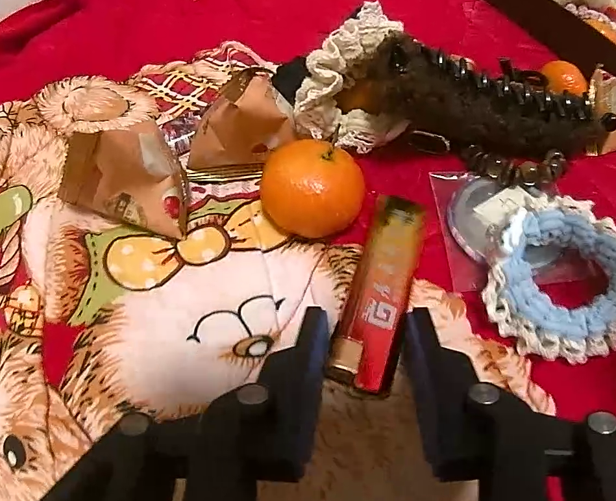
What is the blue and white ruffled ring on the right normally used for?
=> Tying up hair
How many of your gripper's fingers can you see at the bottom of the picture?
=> I can see two gripper fingers.
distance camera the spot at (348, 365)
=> Approx. 0.111 metres
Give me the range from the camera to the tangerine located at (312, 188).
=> Approx. 0.137 metres
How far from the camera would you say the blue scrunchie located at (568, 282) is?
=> Approx. 0.125 metres
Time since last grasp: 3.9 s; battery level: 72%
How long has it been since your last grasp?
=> 3.9 s
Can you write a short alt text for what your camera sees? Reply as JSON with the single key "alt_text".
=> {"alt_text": "A black gripper over a red cloth with a cartoon bear print, with a red packet, citrus fruit, wrapped snacks and hair accessories on it"}
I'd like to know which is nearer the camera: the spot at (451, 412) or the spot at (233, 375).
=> The spot at (451, 412)
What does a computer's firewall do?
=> Filters network traffic
